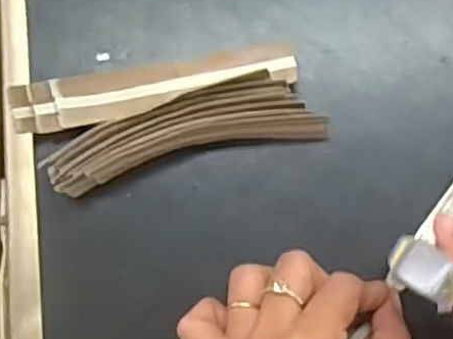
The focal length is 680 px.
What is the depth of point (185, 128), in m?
0.322
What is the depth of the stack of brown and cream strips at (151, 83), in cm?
34.6
